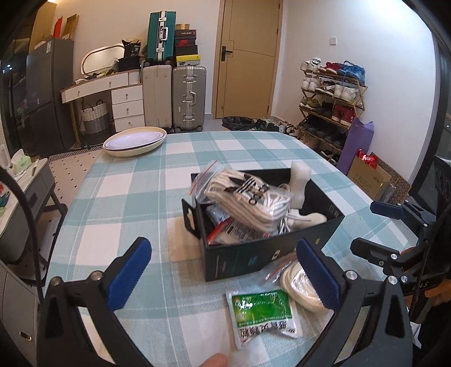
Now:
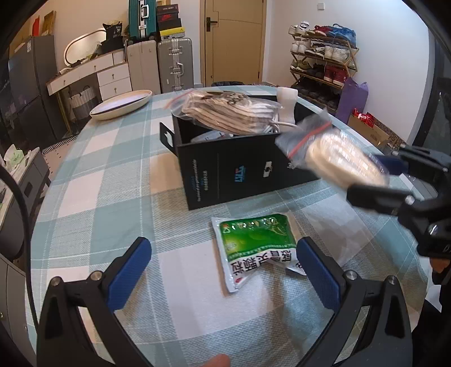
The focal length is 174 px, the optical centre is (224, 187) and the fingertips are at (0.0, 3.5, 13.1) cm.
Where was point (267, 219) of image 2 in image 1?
[270, 294]
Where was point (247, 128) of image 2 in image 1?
[264, 227]
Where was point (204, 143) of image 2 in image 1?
[228, 246]
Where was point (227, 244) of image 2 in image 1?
[237, 314]
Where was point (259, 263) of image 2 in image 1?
[261, 330]
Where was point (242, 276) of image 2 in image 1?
[247, 338]
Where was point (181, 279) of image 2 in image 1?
[199, 337]
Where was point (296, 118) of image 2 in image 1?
[306, 194]
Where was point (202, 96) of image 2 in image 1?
[226, 186]
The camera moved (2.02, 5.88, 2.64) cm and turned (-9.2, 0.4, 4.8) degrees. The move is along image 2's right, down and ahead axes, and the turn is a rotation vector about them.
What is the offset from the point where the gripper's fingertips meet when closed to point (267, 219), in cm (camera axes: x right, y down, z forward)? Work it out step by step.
Same point in image 1: (270, 294)
Lens distortion: too large to triangulate
Depth ≈ 15.3 cm
Right of the camera = (x - centre x) * depth / focal length = (267 - 224) * 15.3 / 174 = 3.8 cm
Down from the camera = (y - centre y) * depth / focal length = (219 - 187) * 15.3 / 174 = 2.8 cm
Offset = (right, down, depth) - fingertips = (3.8, 2.8, 15.3) - (0.0, 3.5, 13.1) = (3.8, -0.7, 2.2) cm
Is that point where the fingertips would close? no
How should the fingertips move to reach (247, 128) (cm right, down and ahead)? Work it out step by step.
Same point in image 1: (264, 227)
Lens distortion: small
With the camera's turn undone = (264, 227) rotated by (9.2, -0.4, -4.8) degrees = (264, 195)
Disparity in y = 195 - 128 = 67 px
Pixels from centre = 195 - 187 = 8 px
Depth = (focal length * move down - pixels from centre * move ahead) / disparity = (174 * 5.88 - 8 * 2.64) / 67 = (1023.12 - 21.12) / 67 = 1002 / 67 = 15.0 cm
Right of the camera ≈ 2.1 cm
Down from the camera ≈ -5.3 cm
Offset = (right, down, depth) - fingertips = (2.1, -5.3, 15.0) - (0.0, 3.5, 13.1) = (2.1, -8.8, 1.9) cm
Is that point where the fingertips would close? no
